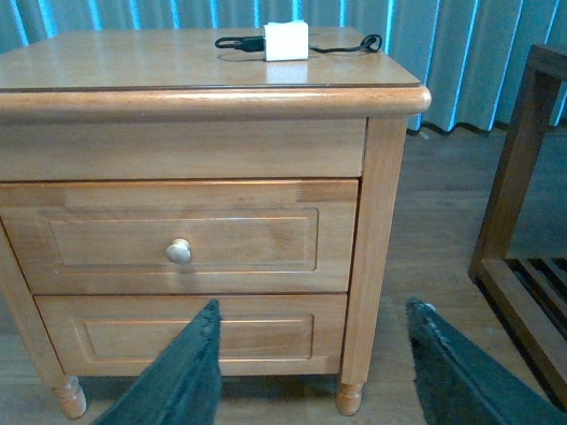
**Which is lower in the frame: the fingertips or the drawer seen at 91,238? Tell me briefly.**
The fingertips are lower in the frame.

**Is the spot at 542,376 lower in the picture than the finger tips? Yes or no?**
Yes.

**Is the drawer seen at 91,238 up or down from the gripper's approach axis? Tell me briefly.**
It's down.

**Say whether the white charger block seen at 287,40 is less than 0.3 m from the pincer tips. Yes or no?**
no

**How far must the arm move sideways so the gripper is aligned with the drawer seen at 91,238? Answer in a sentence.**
The TCP must translate sideways to align with the drawer seen at 91,238, by 0.204 m left.

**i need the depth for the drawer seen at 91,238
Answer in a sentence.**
The camera is separated from the drawer seen at 91,238 by 0.460 m.

